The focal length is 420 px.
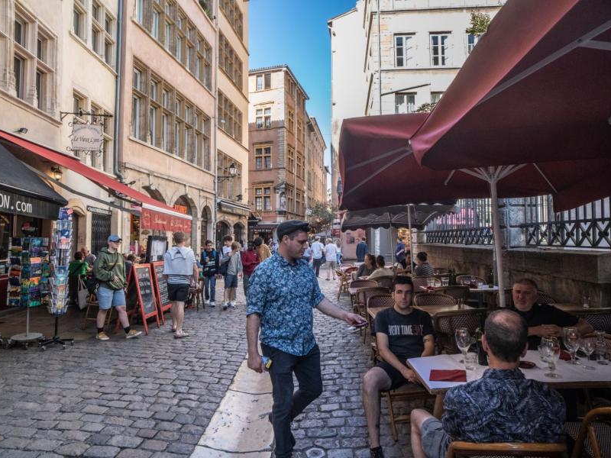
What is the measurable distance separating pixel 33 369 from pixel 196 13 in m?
18.5

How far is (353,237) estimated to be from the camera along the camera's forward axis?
3291cm

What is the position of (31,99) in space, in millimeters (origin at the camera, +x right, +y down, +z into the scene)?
(-6004, -2838, 8956)

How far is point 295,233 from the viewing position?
3065mm

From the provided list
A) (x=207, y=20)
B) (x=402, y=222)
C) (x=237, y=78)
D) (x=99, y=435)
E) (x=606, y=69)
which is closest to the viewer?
(x=606, y=69)

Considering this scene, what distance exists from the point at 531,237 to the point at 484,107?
6.11 metres

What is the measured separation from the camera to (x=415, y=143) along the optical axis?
8.33 feet

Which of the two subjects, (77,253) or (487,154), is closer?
(487,154)

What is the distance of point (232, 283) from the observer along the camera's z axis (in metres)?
10.3

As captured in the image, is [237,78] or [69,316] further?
[237,78]

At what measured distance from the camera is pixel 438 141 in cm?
222

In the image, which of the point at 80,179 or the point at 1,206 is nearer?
the point at 1,206

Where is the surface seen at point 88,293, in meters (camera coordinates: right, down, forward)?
(-4.65, 1.38, 8.83)

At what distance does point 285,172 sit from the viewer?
42.7m

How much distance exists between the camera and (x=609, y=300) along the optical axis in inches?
189

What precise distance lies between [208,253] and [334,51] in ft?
137

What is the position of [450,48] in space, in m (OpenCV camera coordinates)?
(7.90, -9.85, 23.55)

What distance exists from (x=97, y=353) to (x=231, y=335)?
219 centimetres

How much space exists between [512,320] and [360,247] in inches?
653

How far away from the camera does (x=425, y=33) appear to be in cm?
2365

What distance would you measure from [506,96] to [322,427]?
115 inches

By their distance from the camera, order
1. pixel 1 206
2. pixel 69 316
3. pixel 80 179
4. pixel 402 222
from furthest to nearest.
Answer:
pixel 402 222 → pixel 80 179 → pixel 69 316 → pixel 1 206

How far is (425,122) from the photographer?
8.34 feet
